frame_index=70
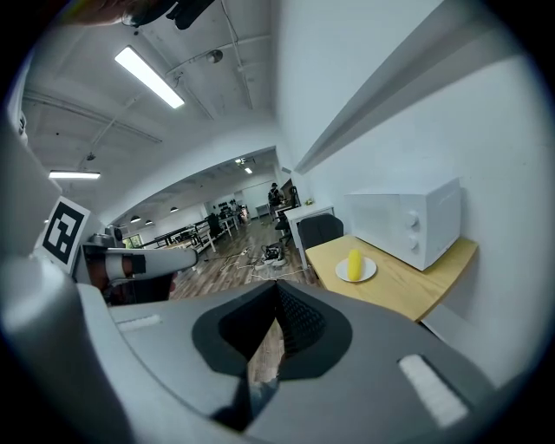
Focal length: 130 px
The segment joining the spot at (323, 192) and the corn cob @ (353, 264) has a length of one hundred fifty-two centimetres.
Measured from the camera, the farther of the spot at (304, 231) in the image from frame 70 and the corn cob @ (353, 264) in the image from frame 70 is the spot at (304, 231) in the image from frame 70.
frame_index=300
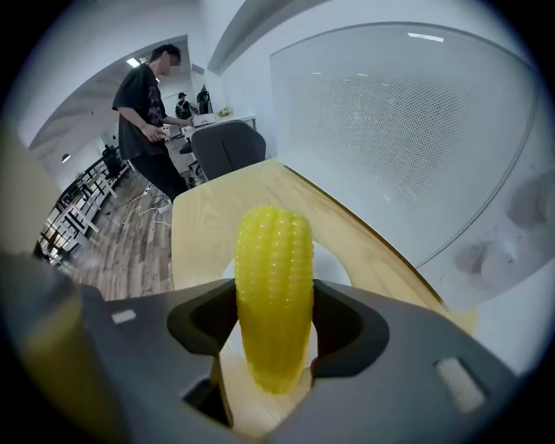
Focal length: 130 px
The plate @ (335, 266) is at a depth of fourteen centimetres.
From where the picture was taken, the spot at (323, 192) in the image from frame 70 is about one hundred eighty centimetres away.
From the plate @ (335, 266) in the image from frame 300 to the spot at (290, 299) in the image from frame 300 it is ten centimetres.
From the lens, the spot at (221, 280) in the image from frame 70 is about two hundred five centimetres away.
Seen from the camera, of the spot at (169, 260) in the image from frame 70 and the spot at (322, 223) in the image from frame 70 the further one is the spot at (322, 223) in the image from frame 70.
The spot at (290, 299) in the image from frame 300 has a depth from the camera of seven centimetres.
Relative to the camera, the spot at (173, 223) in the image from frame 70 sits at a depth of four hundred seventeen centimetres.
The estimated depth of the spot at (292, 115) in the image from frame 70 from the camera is one hundred forty-six centimetres.
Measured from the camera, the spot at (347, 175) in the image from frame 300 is seventeen centimetres away.
